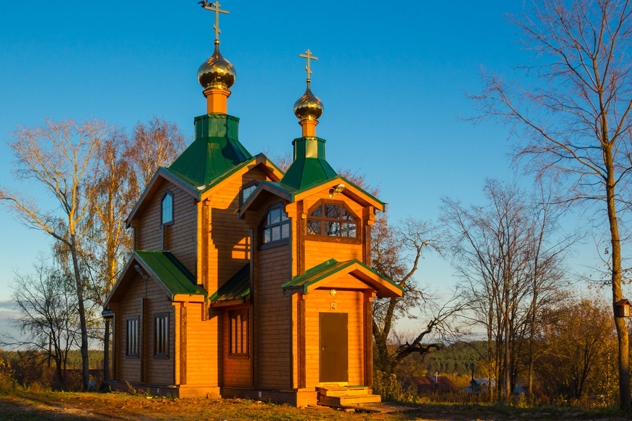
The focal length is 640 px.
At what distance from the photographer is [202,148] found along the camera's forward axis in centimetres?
2076

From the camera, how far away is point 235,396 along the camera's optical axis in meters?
17.2

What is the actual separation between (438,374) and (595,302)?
26254 millimetres

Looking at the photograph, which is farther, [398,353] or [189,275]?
[398,353]

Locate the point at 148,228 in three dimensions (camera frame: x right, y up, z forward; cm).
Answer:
(-566, -62, 2164)

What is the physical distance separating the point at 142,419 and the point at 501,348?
1792cm

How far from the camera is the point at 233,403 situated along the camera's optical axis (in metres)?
15.7

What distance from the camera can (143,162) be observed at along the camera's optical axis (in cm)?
3157

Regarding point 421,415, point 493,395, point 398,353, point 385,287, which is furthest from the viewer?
point 398,353

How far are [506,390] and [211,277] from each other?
40.2 ft

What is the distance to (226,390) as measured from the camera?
1755 cm

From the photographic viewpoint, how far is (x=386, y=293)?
54.4 feet

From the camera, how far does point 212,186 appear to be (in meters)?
18.4

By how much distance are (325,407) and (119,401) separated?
512 centimetres

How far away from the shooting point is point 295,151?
1821cm

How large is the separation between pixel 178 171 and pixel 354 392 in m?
9.25

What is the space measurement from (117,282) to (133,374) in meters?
2.90

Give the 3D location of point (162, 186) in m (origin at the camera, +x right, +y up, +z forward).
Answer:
(-4.99, 0.77, 20.86)

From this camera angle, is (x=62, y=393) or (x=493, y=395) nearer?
(x=62, y=393)

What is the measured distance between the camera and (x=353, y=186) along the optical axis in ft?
54.3

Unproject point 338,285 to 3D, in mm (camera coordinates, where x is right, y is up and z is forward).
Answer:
(570, -1890, 16010)

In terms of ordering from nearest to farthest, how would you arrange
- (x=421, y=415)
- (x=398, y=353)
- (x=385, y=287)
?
(x=421, y=415)
(x=385, y=287)
(x=398, y=353)
